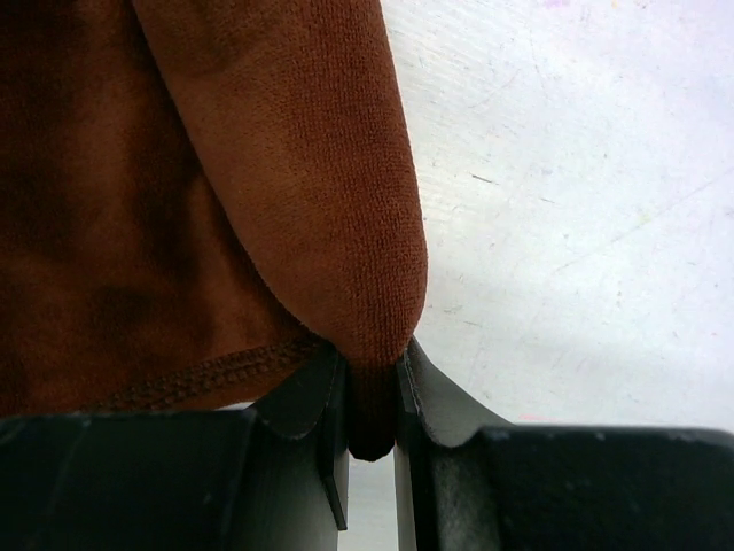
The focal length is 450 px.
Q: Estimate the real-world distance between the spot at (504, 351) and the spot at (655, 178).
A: 11.7 cm
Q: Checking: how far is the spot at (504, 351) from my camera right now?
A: 21.1 cm
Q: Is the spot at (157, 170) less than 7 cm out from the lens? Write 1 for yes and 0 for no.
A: 0
